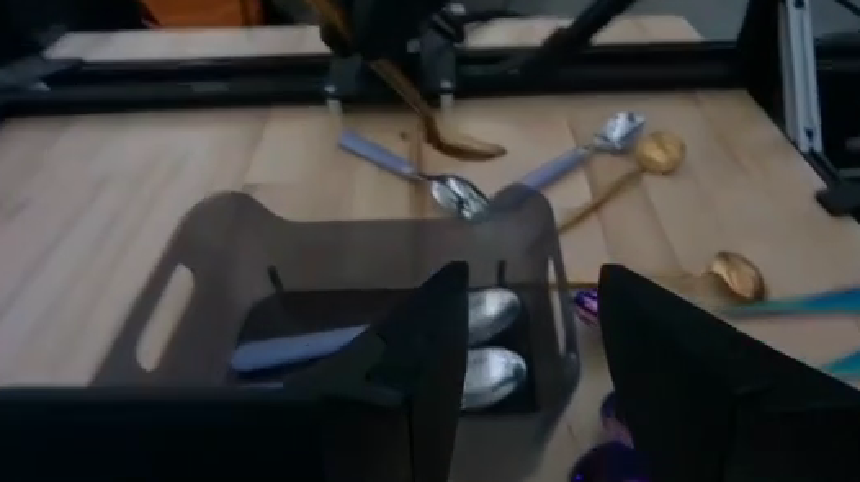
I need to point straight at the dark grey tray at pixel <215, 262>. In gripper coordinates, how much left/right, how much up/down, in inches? The gripper should go 6.6 inches left and 3.0 inches down.
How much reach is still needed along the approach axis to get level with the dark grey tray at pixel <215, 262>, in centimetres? 16.6 centimetres ahead.
